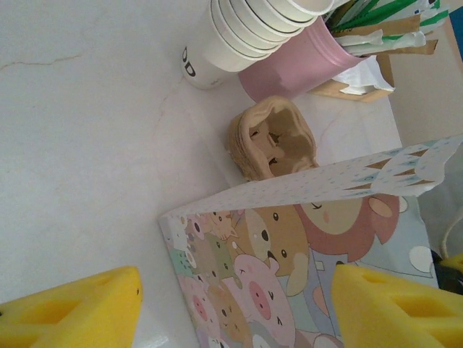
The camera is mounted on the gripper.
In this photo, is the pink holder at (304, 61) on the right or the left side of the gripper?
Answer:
right
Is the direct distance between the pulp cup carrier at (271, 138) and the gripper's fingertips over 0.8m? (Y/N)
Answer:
N
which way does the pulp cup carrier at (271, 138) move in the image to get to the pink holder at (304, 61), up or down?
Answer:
up
